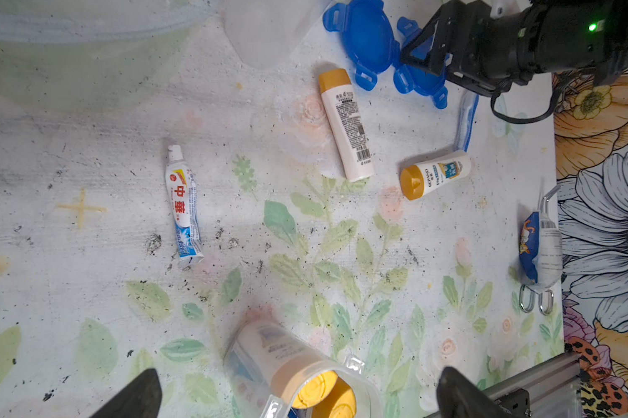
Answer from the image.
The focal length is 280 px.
How far must the end effector move forward until its tips are level with the white-blue tube? A rough figure will do. -> 16 centimeters.
does the gripper need to shift right to line up with the white-blue tube
Return a boolean. -> False
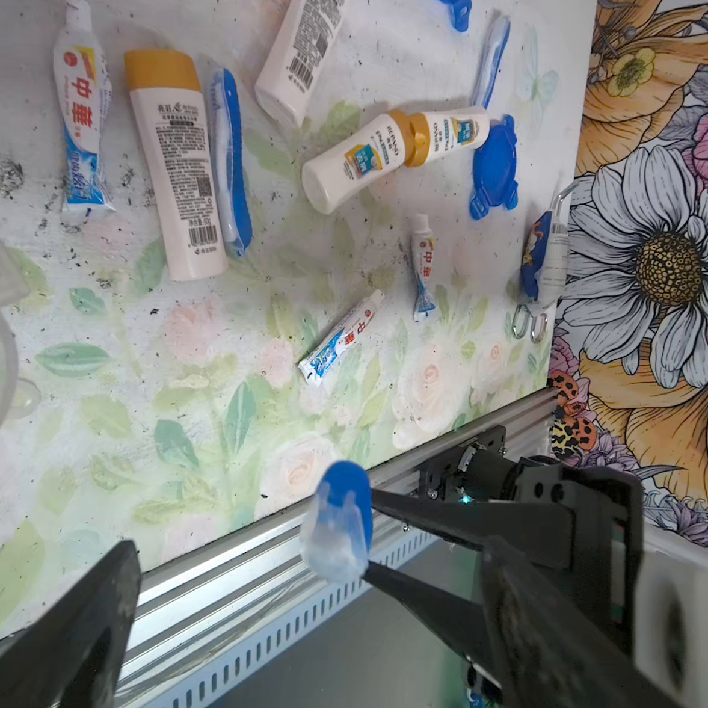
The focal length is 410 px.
How far must the end effector move forward until its tips are level with the white bottle? A rough figure will do. -> 18 centimeters.
does the gripper need to shift right to line up with the white bottle
Return a boolean. -> False
